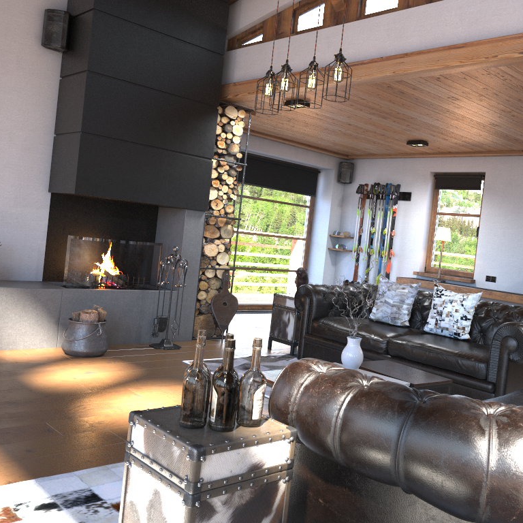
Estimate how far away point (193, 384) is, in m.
1.876
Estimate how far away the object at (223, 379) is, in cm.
192.1
